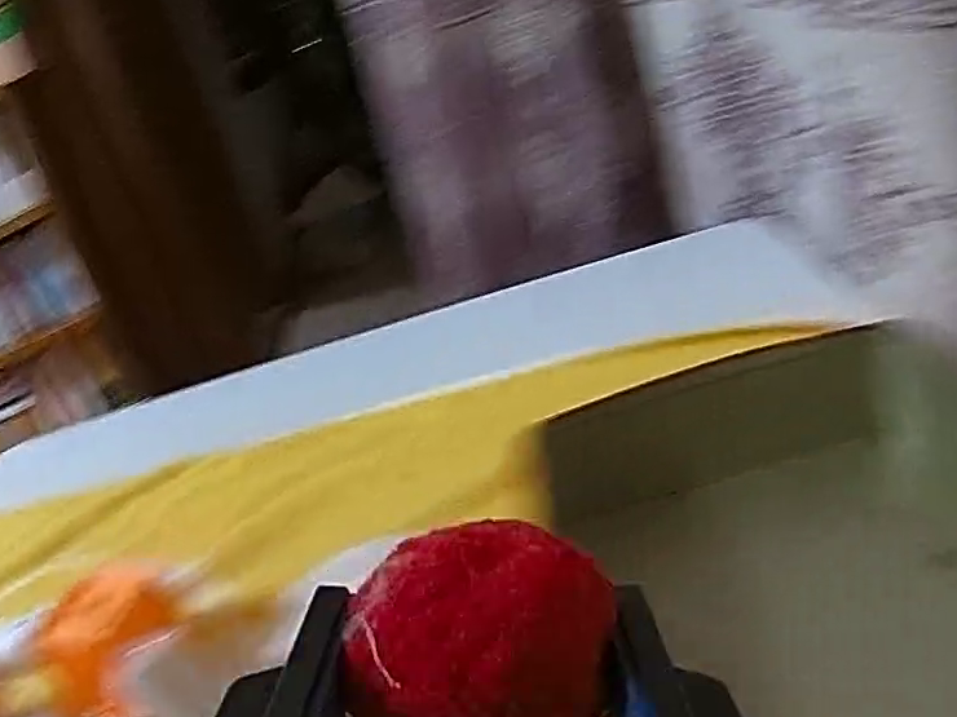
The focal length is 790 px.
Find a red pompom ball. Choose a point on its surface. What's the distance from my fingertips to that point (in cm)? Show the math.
Where the fingertips would meet: pixel (480, 624), depth ~ 12.9 cm
Red pompom ball: pixel (472, 664), depth ~ 9.6 cm
Forward = object depth - fingertip depth = 9.6 - 12.9 = -3.3 cm
Right of the fingertips ~ -0.1 cm
Down from the fingertips ~ -0.4 cm
Total distance = sqrt(forward**2 + right**2 + down**2) = sqrt((-3.3)**2 + (-0.1)**2 + (-0.4)**2) = 3.3 cm
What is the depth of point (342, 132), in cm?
383.2
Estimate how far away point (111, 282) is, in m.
1.567
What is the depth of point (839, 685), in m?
0.232
